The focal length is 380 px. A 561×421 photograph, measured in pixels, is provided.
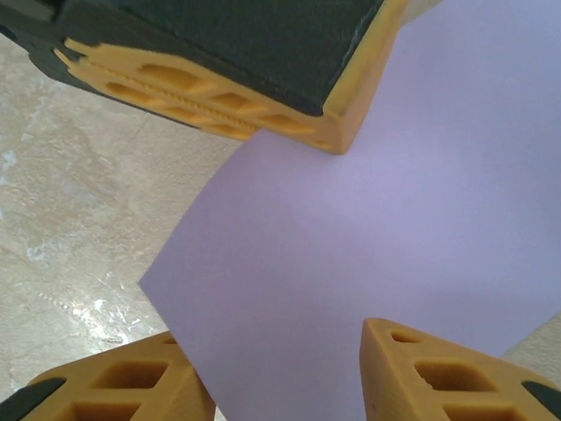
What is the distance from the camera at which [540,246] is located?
0.119m

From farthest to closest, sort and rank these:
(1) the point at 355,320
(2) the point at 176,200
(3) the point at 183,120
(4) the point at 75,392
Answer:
(2) the point at 176,200 → (1) the point at 355,320 → (3) the point at 183,120 → (4) the point at 75,392

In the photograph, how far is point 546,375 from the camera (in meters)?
0.117

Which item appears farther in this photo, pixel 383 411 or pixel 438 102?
pixel 438 102

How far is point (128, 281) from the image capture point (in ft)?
0.439

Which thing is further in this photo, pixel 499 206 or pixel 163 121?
pixel 163 121

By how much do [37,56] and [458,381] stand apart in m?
0.096

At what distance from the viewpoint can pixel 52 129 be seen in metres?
0.145

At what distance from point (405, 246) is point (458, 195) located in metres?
0.024

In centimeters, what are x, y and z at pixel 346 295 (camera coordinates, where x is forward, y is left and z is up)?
(11.6, -2.0, -2.5)

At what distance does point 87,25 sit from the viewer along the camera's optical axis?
46mm

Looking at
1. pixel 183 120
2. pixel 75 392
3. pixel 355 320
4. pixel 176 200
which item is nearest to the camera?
pixel 75 392

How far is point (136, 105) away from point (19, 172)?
0.091 meters

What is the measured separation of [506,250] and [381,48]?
0.278 ft

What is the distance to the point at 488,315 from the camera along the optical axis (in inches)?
4.64

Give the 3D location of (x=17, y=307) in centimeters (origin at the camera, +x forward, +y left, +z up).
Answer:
(13.6, 9.2, -3.4)

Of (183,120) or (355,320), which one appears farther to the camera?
(355,320)

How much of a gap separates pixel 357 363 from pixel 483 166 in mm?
74

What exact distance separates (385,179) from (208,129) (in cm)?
5.8

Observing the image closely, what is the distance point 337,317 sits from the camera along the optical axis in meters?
0.115

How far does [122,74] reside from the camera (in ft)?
0.203

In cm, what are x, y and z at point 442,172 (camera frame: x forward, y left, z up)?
(12.1, -5.2, 1.2)

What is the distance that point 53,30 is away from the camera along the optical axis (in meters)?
0.050
